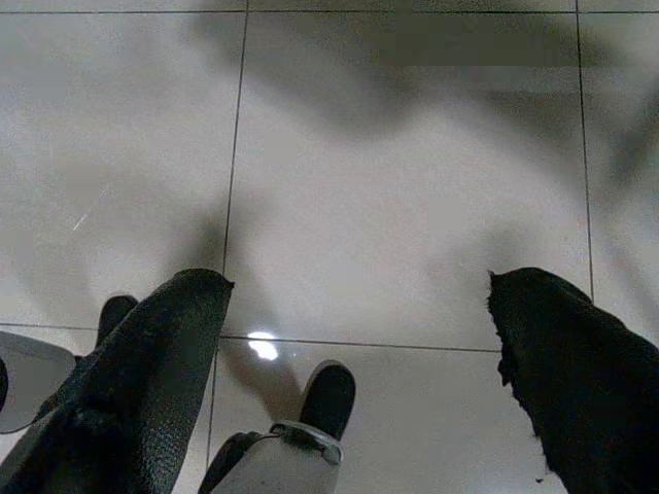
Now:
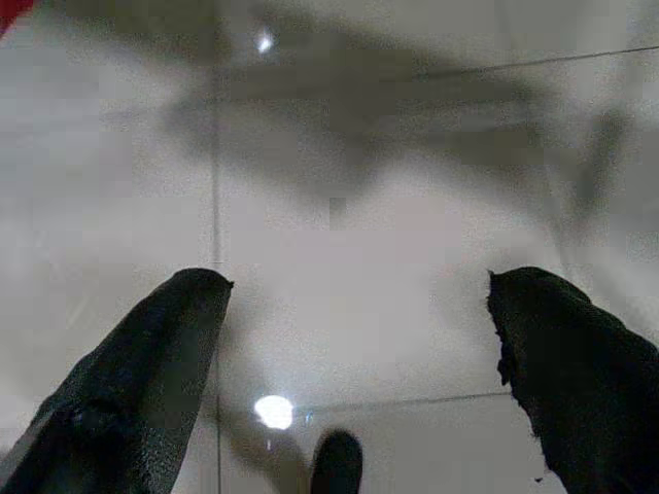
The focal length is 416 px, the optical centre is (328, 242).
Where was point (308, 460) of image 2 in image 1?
[299, 389]
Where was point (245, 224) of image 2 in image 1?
[263, 149]
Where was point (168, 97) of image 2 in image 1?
[196, 0]
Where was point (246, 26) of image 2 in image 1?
out of view
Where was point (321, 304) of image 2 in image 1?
[332, 240]
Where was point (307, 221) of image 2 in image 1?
[328, 154]
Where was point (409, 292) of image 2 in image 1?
[423, 241]
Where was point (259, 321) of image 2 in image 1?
[267, 249]
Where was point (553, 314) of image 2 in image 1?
on the gripper
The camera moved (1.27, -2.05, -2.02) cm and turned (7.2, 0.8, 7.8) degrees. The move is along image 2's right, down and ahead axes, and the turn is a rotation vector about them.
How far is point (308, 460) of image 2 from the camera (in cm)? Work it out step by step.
In image 1: (299, 389)
Lens distortion: small
With the camera's turn undone = (299, 389) rotated by (-7.2, -0.8, -7.8) degrees = (316, 454)
Parallax in x = 316 - 308 = 8 px, too small to triangulate
Depth by eye ≈ 60.6 cm
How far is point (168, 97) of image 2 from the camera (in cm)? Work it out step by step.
In image 1: (196, 0)
Lens distortion: small
With the camera's turn undone = (196, 0) rotated by (-7.2, -0.8, -7.8) degrees = (171, 83)
Parallax in y = 83 - 97 = -14 px
Pixels from centre = 83 - 242 = -159 px
Depth = (focal length · move down - pixels from centre · move ahead) / parallax = (416 · (-2.05) - (-159) · (-2.02)) / (-14) = (-852.8 - 321.18) / (-14) = -1173.98 / (-14) = 83.9 cm
